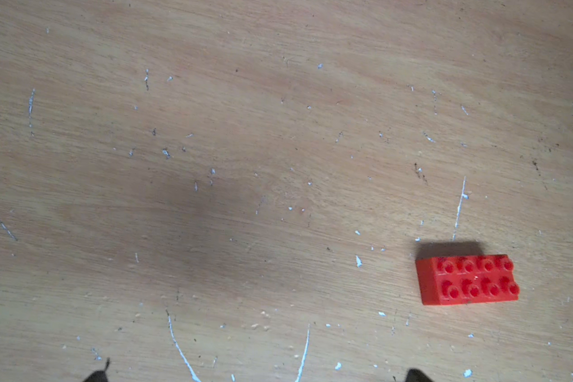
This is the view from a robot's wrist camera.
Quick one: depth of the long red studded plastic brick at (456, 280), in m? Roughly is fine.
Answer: 0.22
